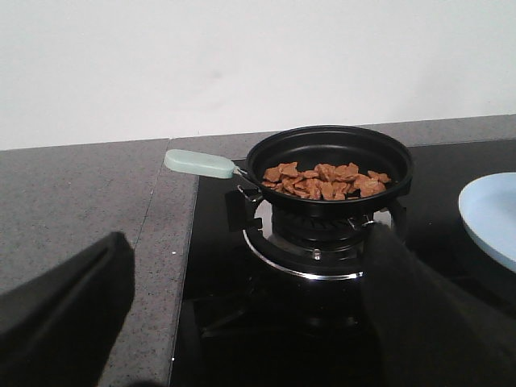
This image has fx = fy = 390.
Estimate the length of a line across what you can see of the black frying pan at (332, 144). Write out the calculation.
Actual size ≈ 20.2 cm
Edges: (189, 172), (411, 172)
Apparent size = 411 - 189 = 222 px
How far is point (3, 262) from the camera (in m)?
0.431
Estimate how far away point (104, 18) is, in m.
0.583
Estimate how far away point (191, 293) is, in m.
0.370
